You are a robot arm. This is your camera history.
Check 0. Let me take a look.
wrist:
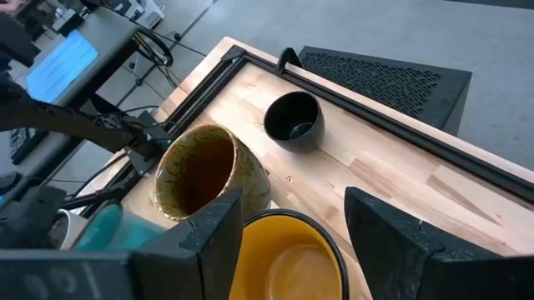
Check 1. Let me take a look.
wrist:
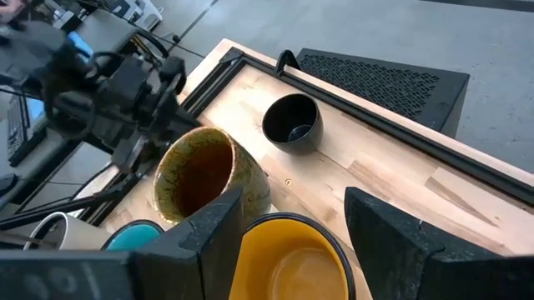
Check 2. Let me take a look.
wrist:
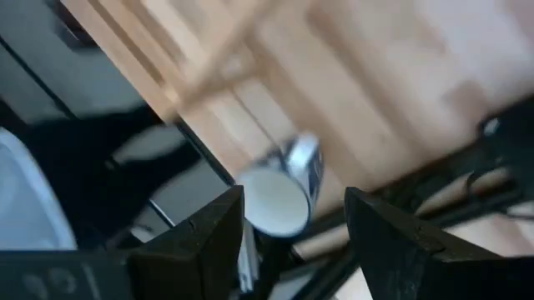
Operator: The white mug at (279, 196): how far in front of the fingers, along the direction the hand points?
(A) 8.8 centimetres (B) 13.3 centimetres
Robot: B
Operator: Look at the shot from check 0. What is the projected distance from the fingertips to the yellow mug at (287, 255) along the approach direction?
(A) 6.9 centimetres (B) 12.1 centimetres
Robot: B
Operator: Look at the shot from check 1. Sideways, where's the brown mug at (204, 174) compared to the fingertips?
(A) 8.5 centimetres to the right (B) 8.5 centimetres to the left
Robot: B
